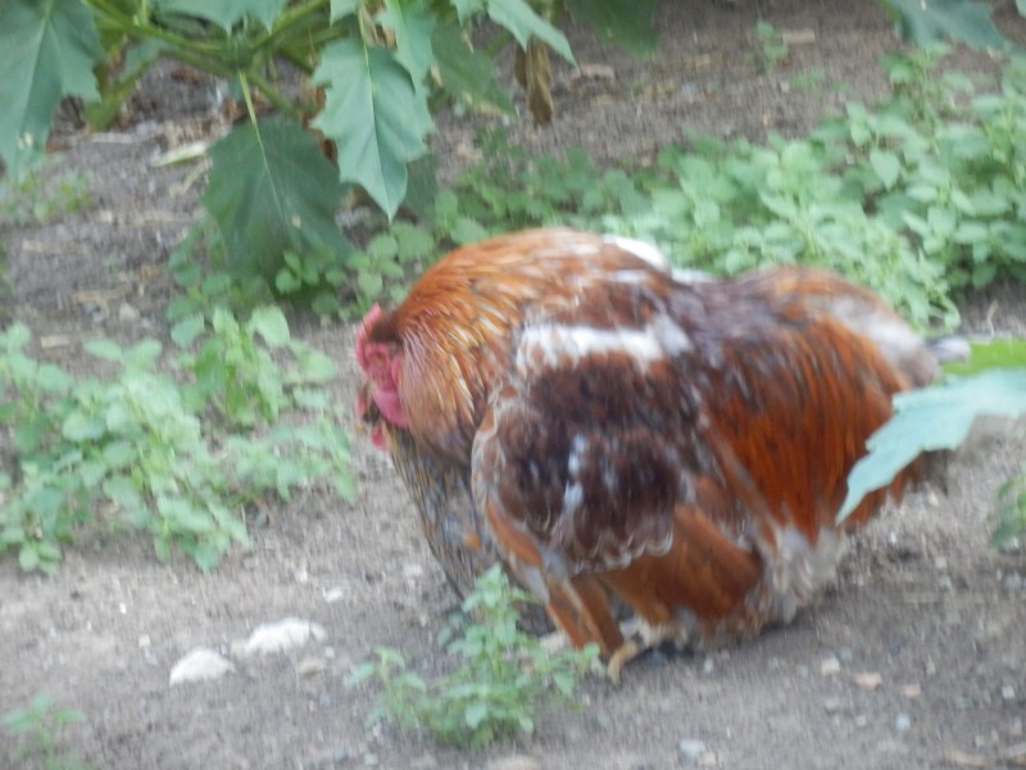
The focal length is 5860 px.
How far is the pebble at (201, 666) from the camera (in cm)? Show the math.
Endpoints: (169, 676), (233, 664)
Actual size: about 4.7 cm
Size in the image = sqrt((233 - 169)^2 + (676 - 664)^2) = 65 px
Depth = focal length * actual size / size in the image = 5860 * 4.7 / 65 = 423.7 cm
